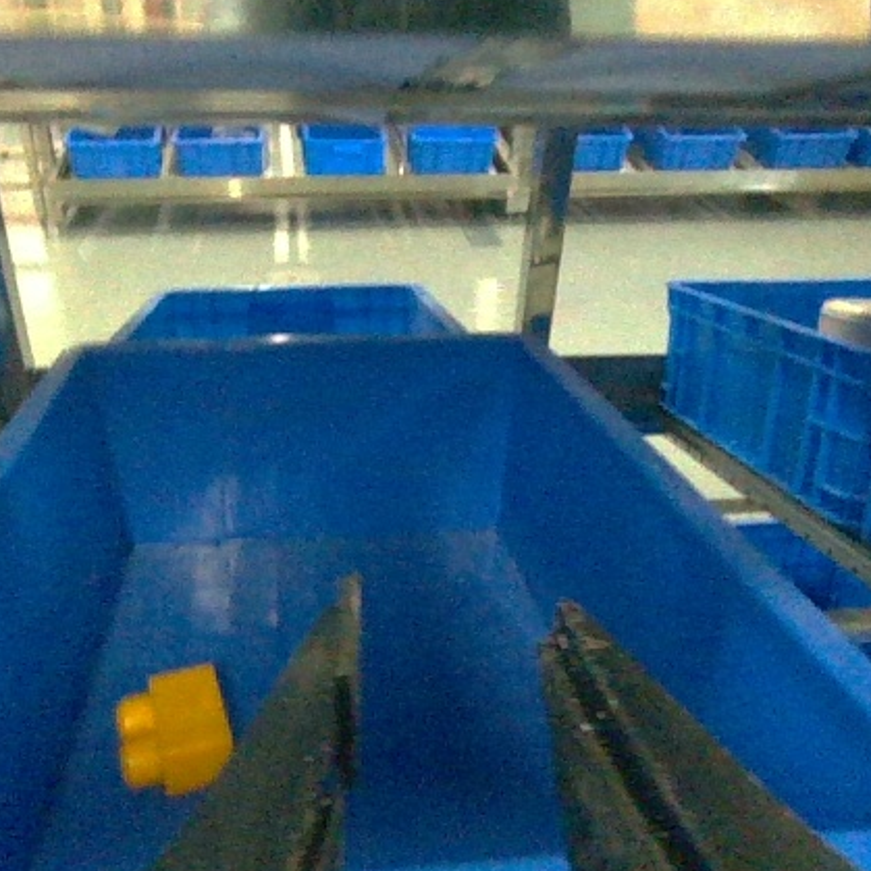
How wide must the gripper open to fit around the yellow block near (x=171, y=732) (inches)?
approximately 2.3 in
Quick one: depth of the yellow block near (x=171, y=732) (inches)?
approximately 17.4 in
